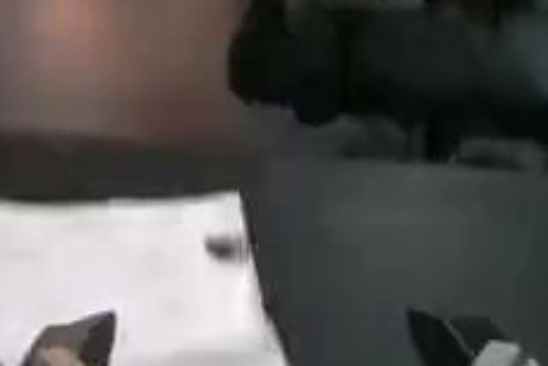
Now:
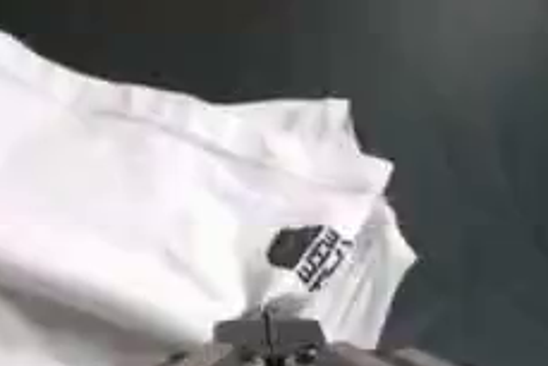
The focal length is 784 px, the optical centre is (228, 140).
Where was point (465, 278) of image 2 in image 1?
out of view
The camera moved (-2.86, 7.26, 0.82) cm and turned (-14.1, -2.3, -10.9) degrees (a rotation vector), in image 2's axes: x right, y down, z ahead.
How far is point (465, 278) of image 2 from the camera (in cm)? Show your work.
Same point in image 1: out of view, so can't triangulate
Depth by eye ≈ 28.9 cm
